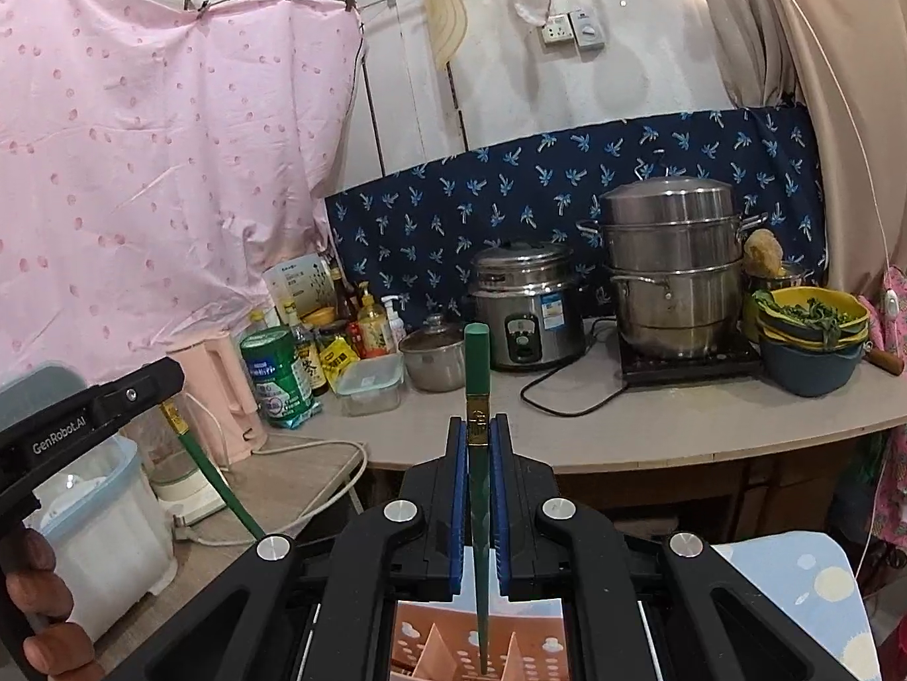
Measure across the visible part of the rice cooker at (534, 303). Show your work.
Physical size: about 22.7 cm
Endpoints: (477, 318), (578, 292)
Size in pixels = sqrt((578 - 477)^2 + (318 - 292)^2) = 104 px
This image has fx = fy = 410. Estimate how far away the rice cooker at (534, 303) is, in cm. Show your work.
Distance = focal length * physical size / size in pixels = 410 * 22.7 / 104 = 89.5 cm
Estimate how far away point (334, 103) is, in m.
1.073
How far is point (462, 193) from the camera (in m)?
1.072
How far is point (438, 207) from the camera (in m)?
1.106
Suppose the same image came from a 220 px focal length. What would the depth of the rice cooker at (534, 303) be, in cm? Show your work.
Distance = focal length * physical size / size in pixels = 220 * 22.7 / 104 = 48.0 cm
